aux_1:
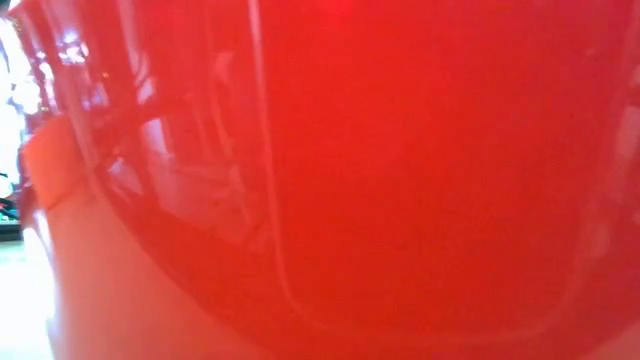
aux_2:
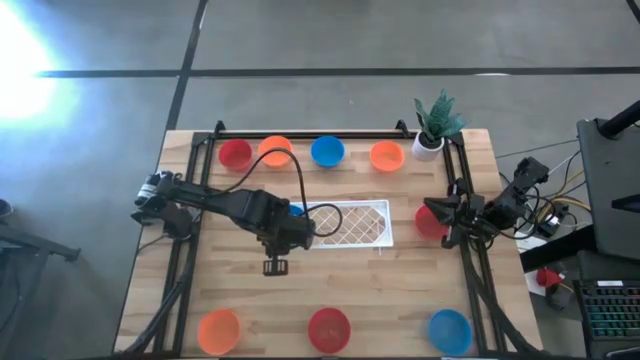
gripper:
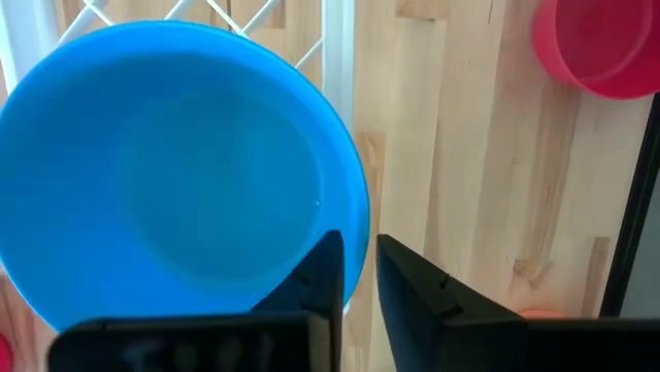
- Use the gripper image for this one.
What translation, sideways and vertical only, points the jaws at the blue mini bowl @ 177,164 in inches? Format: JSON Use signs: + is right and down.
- {"right_in": -2.9, "down_in": -0.7}
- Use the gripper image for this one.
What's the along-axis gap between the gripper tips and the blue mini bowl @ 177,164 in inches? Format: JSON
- {"value_in": 1.4}
